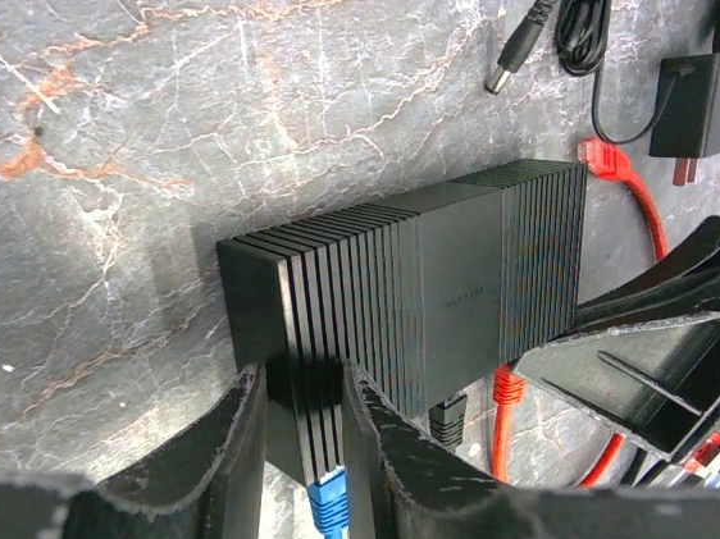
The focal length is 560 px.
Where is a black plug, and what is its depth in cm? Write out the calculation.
Location: (692, 131)
Opposite edges: (686, 183), (703, 55)
Size in pixels = sqrt((703 - 686)^2 + (183 - 55)^2) = 129 px
Actual size: about 6.5 cm
Depth = focal length * actual size / size in pixels = 560 * 6.5 / 129 = 28.2 cm
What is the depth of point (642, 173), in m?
0.290
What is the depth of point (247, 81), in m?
0.142
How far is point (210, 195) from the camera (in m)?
0.143
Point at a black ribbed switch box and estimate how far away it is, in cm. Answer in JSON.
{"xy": [413, 284], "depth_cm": 16.0}
